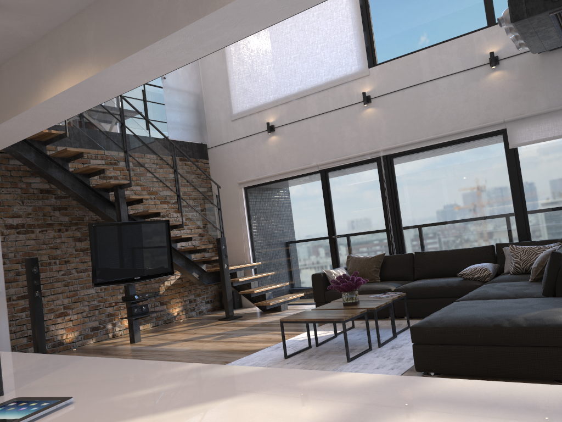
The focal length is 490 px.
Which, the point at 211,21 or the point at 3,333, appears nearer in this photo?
the point at 211,21

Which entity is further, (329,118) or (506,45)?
(329,118)

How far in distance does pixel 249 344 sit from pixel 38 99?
3.06 m

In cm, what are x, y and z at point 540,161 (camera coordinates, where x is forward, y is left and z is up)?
(573, -306, 67)

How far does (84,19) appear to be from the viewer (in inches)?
124

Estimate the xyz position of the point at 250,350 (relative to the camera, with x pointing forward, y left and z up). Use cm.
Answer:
(481, 30, -130)

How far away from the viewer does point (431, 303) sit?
521cm

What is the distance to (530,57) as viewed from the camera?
5.68 metres

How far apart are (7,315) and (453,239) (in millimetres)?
5551

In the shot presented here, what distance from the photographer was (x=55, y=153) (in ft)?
18.8

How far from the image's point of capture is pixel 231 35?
110 inches

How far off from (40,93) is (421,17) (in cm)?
501

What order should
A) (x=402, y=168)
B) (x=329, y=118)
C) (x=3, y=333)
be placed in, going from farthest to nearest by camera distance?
1. (x=329, y=118)
2. (x=402, y=168)
3. (x=3, y=333)

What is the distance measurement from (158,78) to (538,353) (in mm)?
8548

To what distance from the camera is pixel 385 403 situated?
2.81ft

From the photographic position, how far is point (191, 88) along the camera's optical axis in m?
8.55

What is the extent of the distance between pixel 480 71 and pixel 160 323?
568cm

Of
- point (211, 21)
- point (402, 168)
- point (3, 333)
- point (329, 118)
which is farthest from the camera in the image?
point (329, 118)

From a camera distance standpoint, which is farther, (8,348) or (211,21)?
(8,348)

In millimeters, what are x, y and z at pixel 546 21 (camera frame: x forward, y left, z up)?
(3799, -2076, 1539)

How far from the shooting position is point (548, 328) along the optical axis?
2.81 metres

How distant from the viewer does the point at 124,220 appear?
6.19m

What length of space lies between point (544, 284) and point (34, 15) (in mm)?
4092
